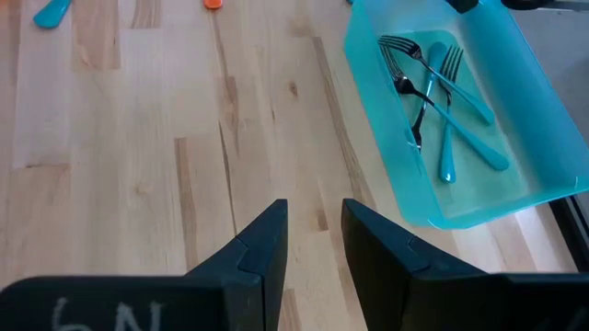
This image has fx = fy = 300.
Prompt: Does the end effector have to travel left to line up with the teal tray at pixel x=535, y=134? (yes/no)
Response: No.

Prompt: remaining TCP advance to the teal tray? (Unit: mm) A rough figure will do.
Response: 230 millimeters.

